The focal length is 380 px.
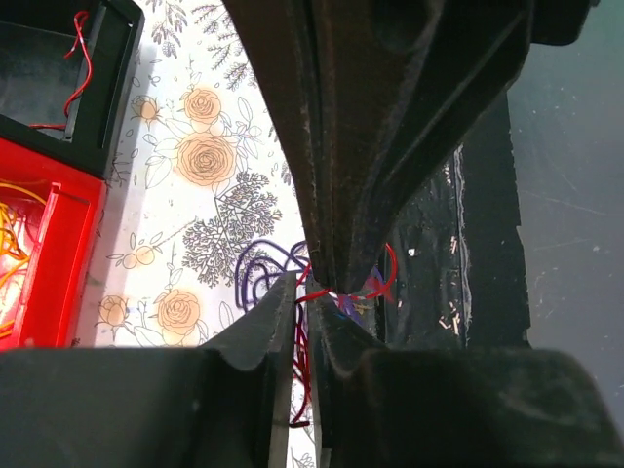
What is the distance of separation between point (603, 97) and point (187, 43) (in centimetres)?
37.4

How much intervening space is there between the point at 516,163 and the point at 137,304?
313 mm

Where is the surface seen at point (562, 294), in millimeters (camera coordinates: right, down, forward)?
(206, 46, 302)

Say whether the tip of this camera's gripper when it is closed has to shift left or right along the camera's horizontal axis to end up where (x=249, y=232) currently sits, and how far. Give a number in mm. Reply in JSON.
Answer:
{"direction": "left", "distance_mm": 37}

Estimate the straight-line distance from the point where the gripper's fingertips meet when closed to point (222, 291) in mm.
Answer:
117

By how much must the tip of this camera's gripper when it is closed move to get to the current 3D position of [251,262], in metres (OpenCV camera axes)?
(-0.035, -0.001, 0.111)

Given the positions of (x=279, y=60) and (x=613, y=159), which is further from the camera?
(x=613, y=159)

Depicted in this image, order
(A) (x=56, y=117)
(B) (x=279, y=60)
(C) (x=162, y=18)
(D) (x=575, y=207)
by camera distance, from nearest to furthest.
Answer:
(B) (x=279, y=60) < (A) (x=56, y=117) < (C) (x=162, y=18) < (D) (x=575, y=207)

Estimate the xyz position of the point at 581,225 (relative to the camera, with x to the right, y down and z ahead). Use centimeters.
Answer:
(23.5, -1.0, 32.0)

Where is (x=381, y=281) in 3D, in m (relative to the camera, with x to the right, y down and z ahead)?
(0.057, 0.032, 0.282)

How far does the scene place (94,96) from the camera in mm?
222

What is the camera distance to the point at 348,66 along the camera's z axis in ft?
0.205

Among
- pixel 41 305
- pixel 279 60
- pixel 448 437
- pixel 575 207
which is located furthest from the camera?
pixel 575 207

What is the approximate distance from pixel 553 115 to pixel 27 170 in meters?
0.398

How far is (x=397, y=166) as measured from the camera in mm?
89

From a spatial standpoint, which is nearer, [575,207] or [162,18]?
[162,18]

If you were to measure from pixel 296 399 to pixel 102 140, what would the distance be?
20.0 cm

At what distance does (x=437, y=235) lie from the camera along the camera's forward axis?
29.5 cm

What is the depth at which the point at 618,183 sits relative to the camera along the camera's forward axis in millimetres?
337

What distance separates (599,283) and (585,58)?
0.216 metres

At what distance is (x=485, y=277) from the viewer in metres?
0.292

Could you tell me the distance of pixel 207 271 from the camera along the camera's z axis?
0.253 metres

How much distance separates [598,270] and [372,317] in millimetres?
201

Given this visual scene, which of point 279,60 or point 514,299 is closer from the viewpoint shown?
point 279,60

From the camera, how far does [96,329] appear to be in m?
0.233

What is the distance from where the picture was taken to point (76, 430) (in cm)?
3.0

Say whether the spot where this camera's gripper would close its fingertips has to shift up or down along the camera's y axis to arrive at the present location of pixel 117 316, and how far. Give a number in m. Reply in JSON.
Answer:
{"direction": "down", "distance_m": 0.031}
